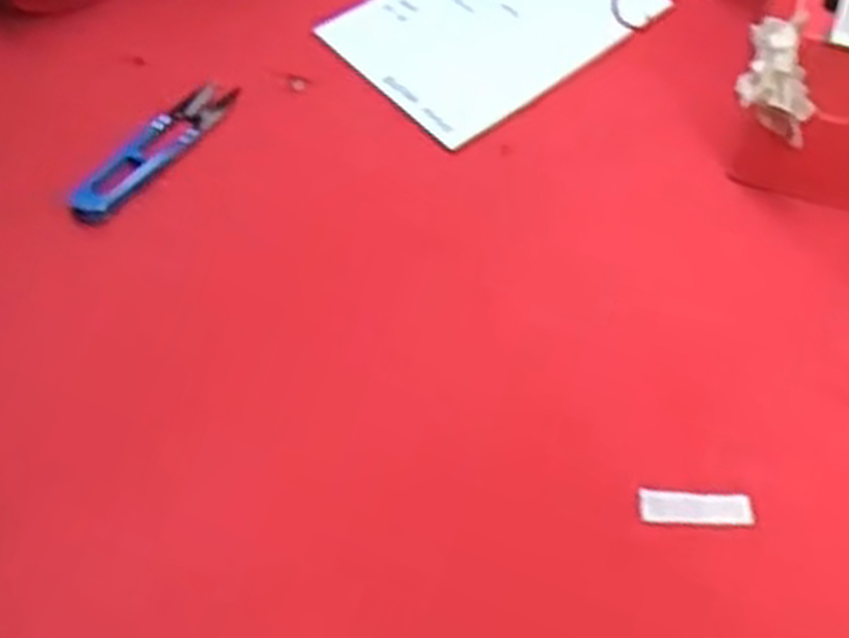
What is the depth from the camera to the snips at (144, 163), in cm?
58.5
